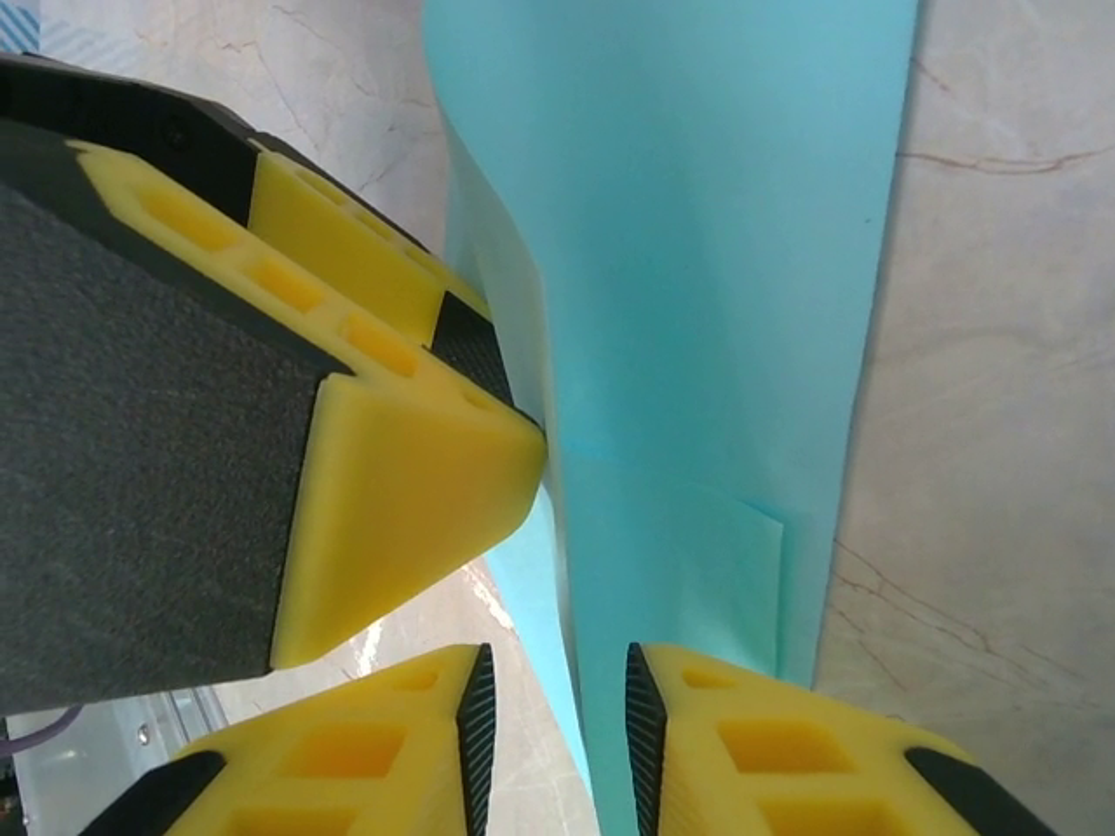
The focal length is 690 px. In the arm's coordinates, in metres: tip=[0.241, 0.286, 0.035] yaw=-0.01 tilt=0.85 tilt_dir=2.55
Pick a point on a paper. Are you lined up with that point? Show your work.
Paper: at (680, 164)
Going straight down, the gripper lands at: (671, 629)
Error right in the picture: about 0.004 m
Error up in the picture: about 0.074 m
Picture right, in the arm's axes = (cos(yaw), sin(yaw)) = (cos(-0.01), sin(-0.01)) = (1.000, -0.010)
Picture up, in the arm's axes = (-sin(yaw), cos(yaw)) = (0.010, 1.000)
Move = error right * picture right + error up * picture up = 0.004 * (1.000, -0.010) + 0.074 * (0.010, 1.000) = (0.005, 0.074) m
Target = tip + move = (0.241, 0.286) + (0.005, 0.074) = (0.246, 0.360) m
Length of the move = sqrt(0.005^2 + 0.074^2) = 0.074 m
Lined up (within 0.02 m)? 0.074 >= 0.02, so no
